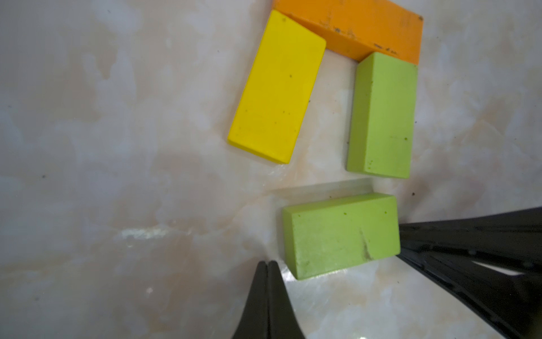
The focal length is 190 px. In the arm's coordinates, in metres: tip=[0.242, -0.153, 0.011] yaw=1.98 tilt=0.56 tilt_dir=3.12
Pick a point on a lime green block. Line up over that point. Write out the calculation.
Lime green block: at (340, 235)
Going straight down, the gripper lands at: (267, 269)
Gap right in the image ≈ 0.033 m
Gap up in the image ≈ 0.018 m
Image right, in the arm's axes = (cos(yaw), sin(yaw)) = (cos(1.98), sin(1.98)) = (-0.398, 0.917)
Image up, in the arm's axes = (-sin(yaw), cos(yaw)) = (-0.917, -0.398)
Move = gap right × image right + gap up × image up = 0.033 × (-0.398, 0.917) + 0.018 × (-0.917, -0.398) = (-0.030, 0.023) m
Goal = tip + move = (0.242, -0.153) + (-0.030, 0.023) = (0.212, -0.130) m
Length of the move = √((-0.030)² + 0.023²) = 0.038 m
Lined up to begin with (within 0.02 m)? 0.038 ≥ 0.02, so no
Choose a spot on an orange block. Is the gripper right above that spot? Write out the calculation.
Orange block: at (366, 26)
Going straight down, the gripper lands at: (267, 269)
Gap right in the image ≈ 0.049 m
Gap up in the image ≈ 0.118 m
Image right, in the arm's axes = (cos(yaw), sin(yaw)) = (cos(1.98), sin(1.98)) = (-0.398, 0.917)
Image up, in the arm's axes = (-sin(yaw), cos(yaw)) = (-0.917, -0.398)
Move = gap right × image right + gap up × image up = 0.049 × (-0.398, 0.917) + 0.118 × (-0.917, -0.398) = (-0.128, -0.002) m
Goal = tip + move = (0.242, -0.153) + (-0.128, -0.002) = (0.114, -0.155) m
Length of the move = √((-0.128)² + (-0.002)²) = 0.128 m
Lined up (within 0.02 m)? 0.128 ≥ 0.02, so no
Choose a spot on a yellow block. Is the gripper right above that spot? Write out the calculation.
Yellow block: at (278, 88)
Going straight down, the gripper lands at: (267, 269)
Gap right in the image ≈ 0.001 m
Gap up in the image ≈ 0.082 m
Image right, in the arm's axes = (cos(yaw), sin(yaw)) = (cos(1.98), sin(1.98)) = (-0.398, 0.917)
Image up, in the arm's axes = (-sin(yaw), cos(yaw)) = (-0.917, -0.398)
Move = gap right × image right + gap up × image up = 0.001 × (-0.398, 0.917) + 0.082 × (-0.917, -0.398) = (-0.076, -0.032) m
Goal = tip + move = (0.242, -0.153) + (-0.076, -0.032) = (0.166, -0.185) m
Length of the move = √((-0.076)² + (-0.032)²) = 0.082 m
Lined up (within 0.02 m)? 0.082 ≥ 0.02, so no
